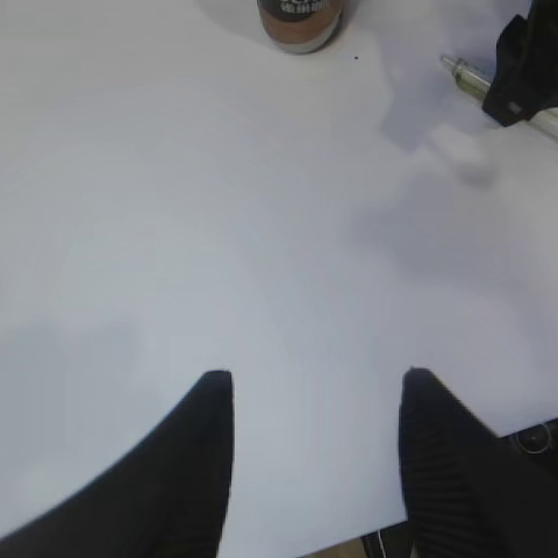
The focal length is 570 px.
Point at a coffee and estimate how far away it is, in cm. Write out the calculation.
Position in the image: (300, 26)
Endpoints: (263, 26), (338, 26)
Apparent size = 338 - 263 = 75 px
True size ≈ 4.8 cm
Distance = focal length × true size / apparent size = 570 × 4.8 / 75 = 36.5 cm
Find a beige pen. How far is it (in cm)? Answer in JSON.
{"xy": [469, 78], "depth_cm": 37.1}
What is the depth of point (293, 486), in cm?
32.6
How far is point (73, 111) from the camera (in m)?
0.38
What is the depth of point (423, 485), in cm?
10.0
